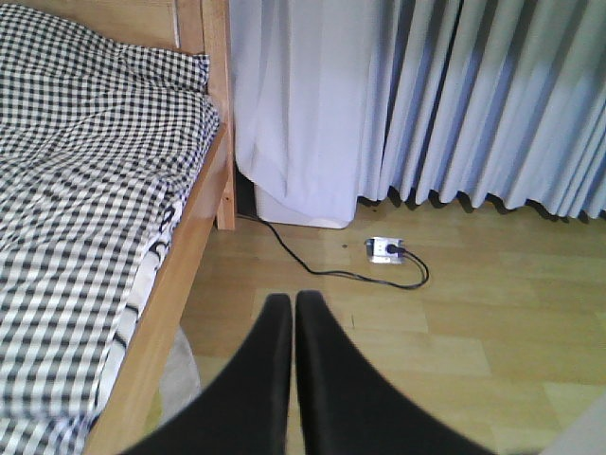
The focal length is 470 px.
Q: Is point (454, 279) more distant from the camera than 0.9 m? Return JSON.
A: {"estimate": true}
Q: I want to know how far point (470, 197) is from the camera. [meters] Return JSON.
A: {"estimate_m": 1.78}
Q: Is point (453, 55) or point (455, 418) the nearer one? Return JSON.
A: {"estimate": "point (455, 418)"}
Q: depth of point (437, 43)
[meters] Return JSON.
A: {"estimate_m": 1.38}
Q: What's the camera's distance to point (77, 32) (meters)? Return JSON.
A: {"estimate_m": 1.20}
